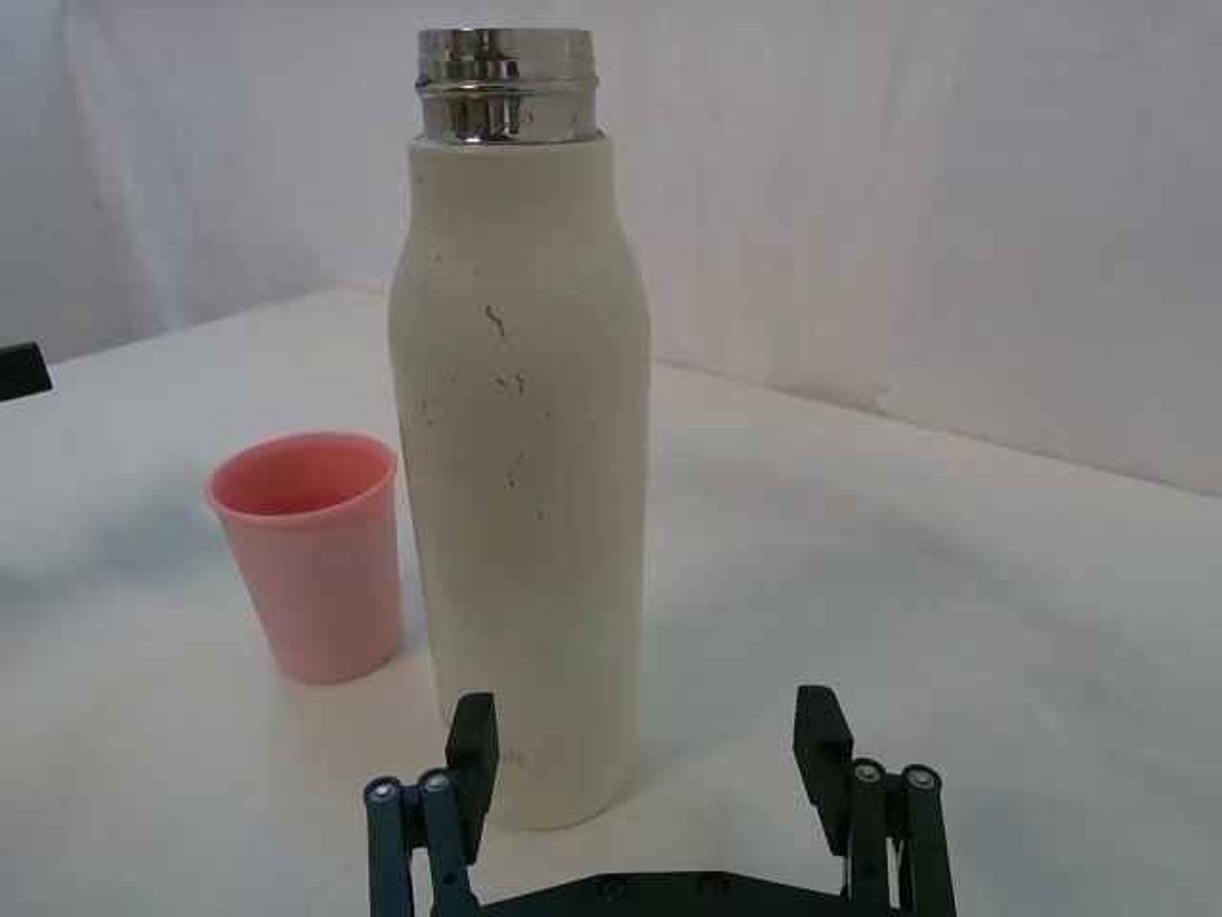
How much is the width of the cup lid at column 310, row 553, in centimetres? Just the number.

5.6

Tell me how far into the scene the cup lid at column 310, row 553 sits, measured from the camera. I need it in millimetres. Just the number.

262

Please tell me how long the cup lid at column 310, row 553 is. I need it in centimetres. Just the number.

10.0

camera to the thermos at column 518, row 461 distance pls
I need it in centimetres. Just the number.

18.1

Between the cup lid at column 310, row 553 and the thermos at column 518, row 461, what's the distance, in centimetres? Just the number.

12.0

